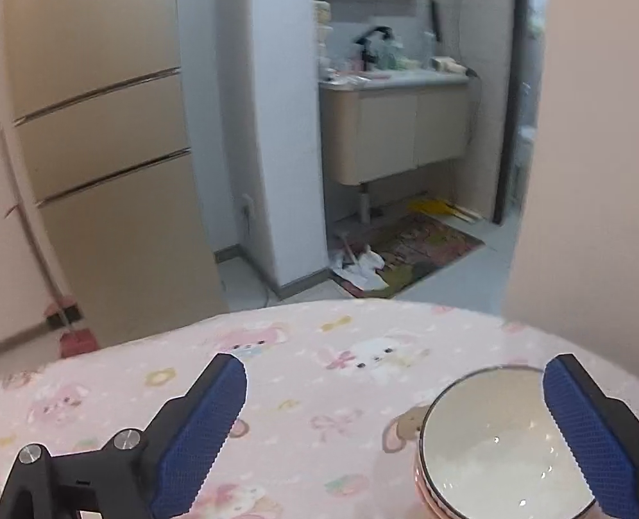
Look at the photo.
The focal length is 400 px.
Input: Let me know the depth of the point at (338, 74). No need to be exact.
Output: 144 centimeters.
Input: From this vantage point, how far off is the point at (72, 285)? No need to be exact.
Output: 110 centimeters.
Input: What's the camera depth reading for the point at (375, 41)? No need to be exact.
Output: 170 centimeters.
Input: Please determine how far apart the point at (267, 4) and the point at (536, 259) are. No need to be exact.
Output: 113 centimeters.
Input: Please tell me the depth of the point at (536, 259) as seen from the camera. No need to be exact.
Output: 51 centimeters.
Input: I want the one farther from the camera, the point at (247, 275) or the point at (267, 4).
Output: The point at (247, 275).
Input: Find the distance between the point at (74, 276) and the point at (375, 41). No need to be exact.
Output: 164 centimeters.
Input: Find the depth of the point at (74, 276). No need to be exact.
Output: 109 centimeters.
